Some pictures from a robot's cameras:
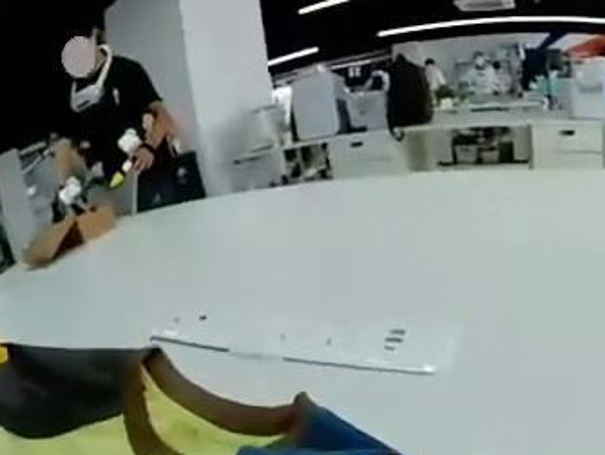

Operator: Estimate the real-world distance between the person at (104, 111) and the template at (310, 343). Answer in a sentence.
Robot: The distance is about 1.40 m.
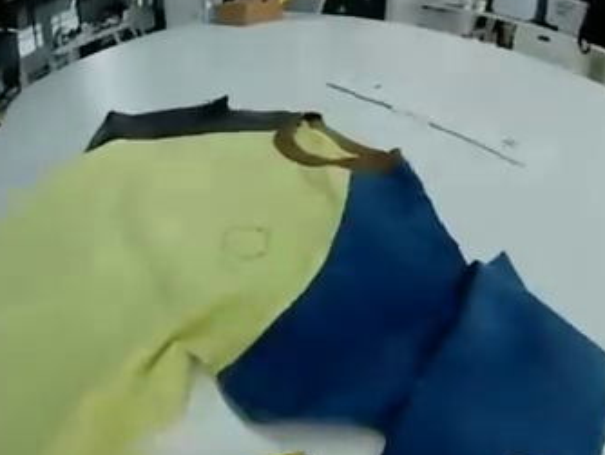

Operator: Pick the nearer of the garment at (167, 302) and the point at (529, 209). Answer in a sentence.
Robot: The garment at (167, 302) is closer.
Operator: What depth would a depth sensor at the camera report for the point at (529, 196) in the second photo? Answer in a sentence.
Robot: The depth is 0.26 m.
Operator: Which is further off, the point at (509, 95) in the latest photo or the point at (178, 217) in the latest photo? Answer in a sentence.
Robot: That's the point at (509, 95) in the latest photo.
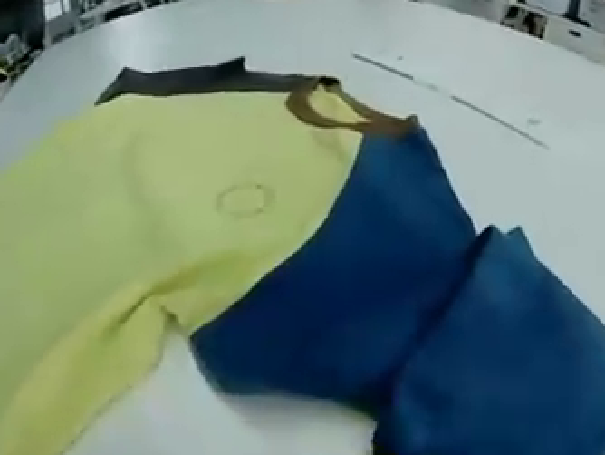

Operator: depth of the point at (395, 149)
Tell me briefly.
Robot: Roughly 0.25 m.
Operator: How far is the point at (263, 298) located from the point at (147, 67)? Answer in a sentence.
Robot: It comes to 0.50 m.
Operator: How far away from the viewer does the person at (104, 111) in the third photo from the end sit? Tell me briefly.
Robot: Looks like 1.30 m.
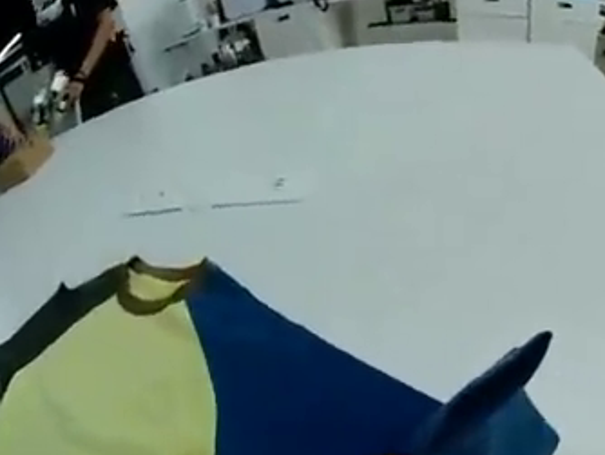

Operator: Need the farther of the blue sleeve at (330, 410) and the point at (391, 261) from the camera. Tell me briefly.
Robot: The point at (391, 261).
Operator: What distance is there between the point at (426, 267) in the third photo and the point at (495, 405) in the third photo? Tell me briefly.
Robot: Straight line: 0.07 m.
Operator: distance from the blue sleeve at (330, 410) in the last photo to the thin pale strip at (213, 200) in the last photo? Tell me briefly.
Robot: Just about 0.32 m.
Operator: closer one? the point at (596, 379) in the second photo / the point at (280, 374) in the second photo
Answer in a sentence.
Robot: It's the point at (596, 379) in the second photo.
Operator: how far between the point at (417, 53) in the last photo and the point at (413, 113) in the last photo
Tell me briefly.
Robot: 0.31 m
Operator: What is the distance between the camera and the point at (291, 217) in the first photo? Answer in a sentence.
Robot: I'd estimate 0.68 m.
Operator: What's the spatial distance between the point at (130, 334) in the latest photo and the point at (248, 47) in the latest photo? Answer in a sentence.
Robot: They're about 2.82 m apart.
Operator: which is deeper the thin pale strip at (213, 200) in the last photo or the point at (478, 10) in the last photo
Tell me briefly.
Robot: The point at (478, 10) in the last photo, by depth.
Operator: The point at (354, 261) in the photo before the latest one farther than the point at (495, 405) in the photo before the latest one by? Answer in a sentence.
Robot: My estimate is 0.07 m.
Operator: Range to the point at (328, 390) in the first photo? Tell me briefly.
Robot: Approximately 0.23 m.
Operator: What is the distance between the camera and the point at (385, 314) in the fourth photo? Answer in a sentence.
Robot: The depth is 0.28 m.
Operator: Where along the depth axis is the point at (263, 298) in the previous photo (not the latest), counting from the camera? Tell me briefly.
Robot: Close to 0.16 m.
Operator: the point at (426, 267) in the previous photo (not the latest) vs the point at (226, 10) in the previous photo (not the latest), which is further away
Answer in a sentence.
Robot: I think the point at (226, 10) in the previous photo (not the latest).
